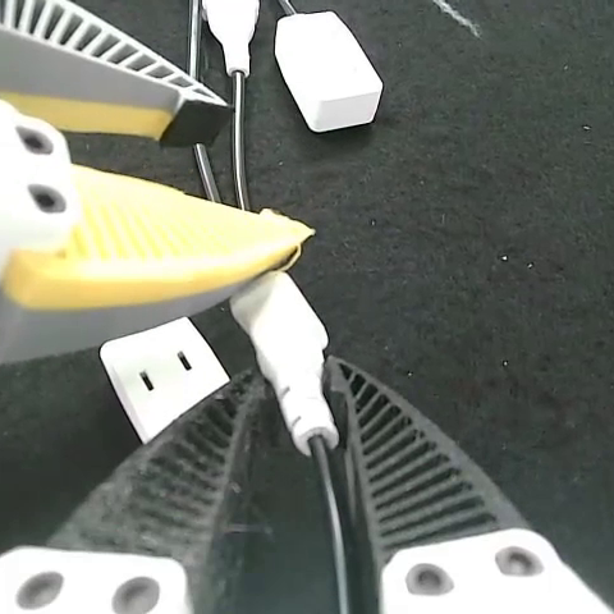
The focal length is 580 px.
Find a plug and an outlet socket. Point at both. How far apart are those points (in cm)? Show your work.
Plug: at (284, 351), depth: about 12.1 cm
Outlet socket: at (161, 376), depth: about 17.4 cm
Gap in the image plane: about 4.3 cm
Depth gap = 17.4 - 12.1 = 5.3 cm
Straight-line distance = sqrt(gap in the image plane^2 + depth gap^2) = sqrt(4.3^2 + 5.3^2) = 6.8 cm
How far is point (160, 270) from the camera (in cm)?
9.6
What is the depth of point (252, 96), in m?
0.24
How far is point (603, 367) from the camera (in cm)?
22.1
